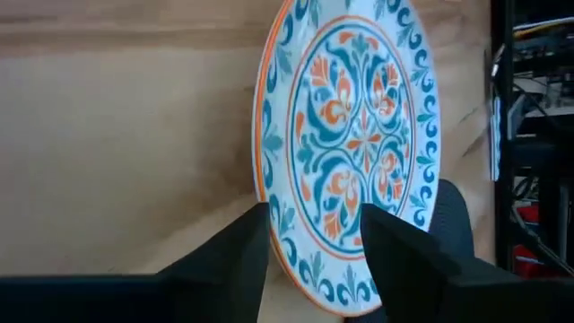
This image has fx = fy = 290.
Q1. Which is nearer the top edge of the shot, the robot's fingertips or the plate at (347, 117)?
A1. The plate at (347, 117).

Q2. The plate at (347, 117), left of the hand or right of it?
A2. Right.

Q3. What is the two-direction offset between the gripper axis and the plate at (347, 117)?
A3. Right: 0.025 metres; up: 0.022 metres.

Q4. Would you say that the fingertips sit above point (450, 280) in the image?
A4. Yes.

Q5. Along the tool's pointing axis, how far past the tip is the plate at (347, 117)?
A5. 0.079 metres.

